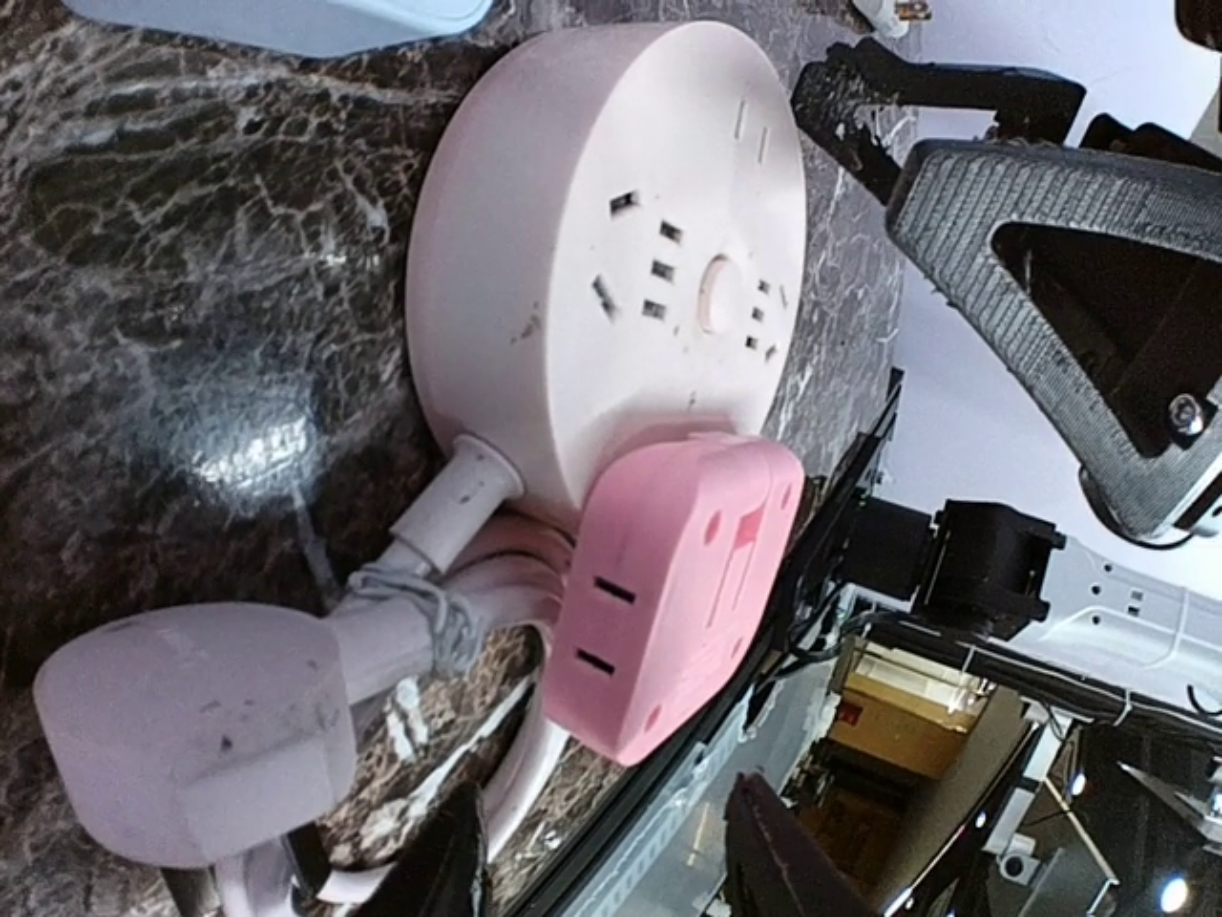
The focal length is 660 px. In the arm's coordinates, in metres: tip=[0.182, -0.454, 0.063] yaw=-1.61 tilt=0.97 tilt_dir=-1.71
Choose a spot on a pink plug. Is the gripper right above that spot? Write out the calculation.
Pink plug: pixel (690, 520)
Where the gripper would land: (401, 679)
Gap right in the image: about 0.023 m
Gap up in the image: about 0.041 m
Image right, in the arm's axes = (cos(yaw), sin(yaw)) = (cos(-1.61), sin(-1.61)) = (-0.039, -0.999)
Image up, in the arm's axes = (-sin(yaw), cos(yaw)) = (0.999, -0.039)
Move = gap right * image right + gap up * image up = 0.023 * (-0.039, -0.999) + 0.041 * (0.999, -0.039) = (0.040, -0.025) m
New position = tip + move = (0.182, -0.454) + (0.040, -0.025) = (0.222, -0.479) m
Length of the move = sqrt(0.040^2 + (-0.025)^2) = 0.047 m
Lined up (within 0.02 m)? 0.047 >= 0.02, so no
